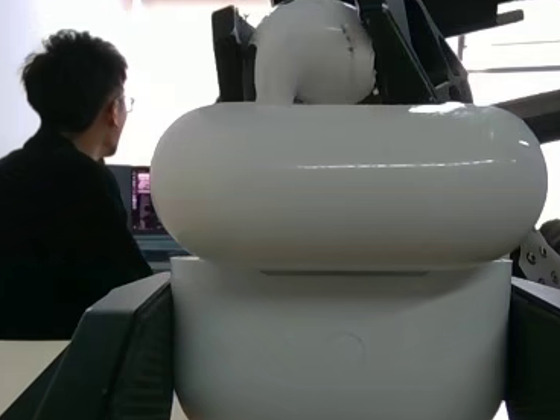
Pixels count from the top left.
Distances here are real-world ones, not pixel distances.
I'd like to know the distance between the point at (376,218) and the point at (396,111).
1.5 centimetres
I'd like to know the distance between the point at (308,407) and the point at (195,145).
4.0 centimetres
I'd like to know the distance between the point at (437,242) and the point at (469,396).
2.4 centimetres
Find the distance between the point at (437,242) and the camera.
7.6 centimetres
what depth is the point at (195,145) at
7.8 centimetres
